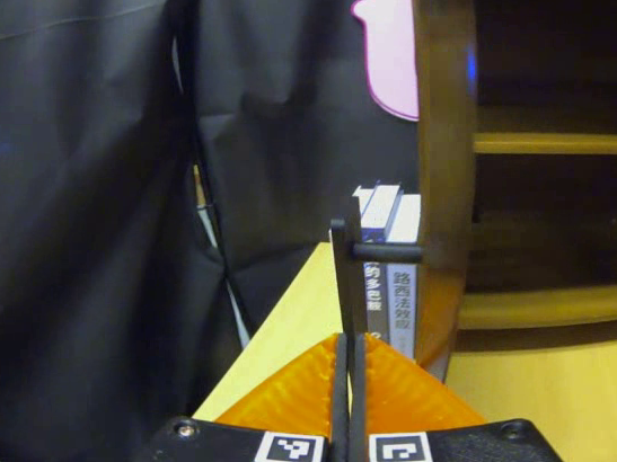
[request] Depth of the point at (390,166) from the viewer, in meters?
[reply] 0.712
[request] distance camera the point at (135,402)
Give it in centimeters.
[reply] 58.2
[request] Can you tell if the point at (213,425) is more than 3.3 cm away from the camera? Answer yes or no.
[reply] Yes.
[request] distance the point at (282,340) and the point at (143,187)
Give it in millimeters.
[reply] 361
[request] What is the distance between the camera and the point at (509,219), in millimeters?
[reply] 651
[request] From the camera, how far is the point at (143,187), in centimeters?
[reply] 53.5
